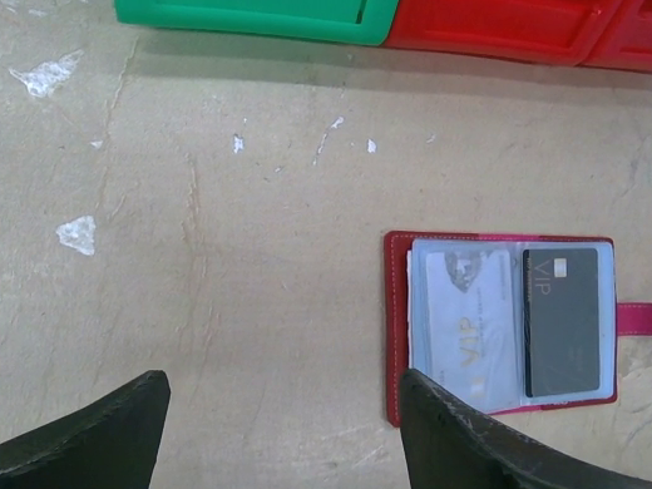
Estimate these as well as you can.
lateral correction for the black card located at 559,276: right
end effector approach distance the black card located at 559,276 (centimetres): 12
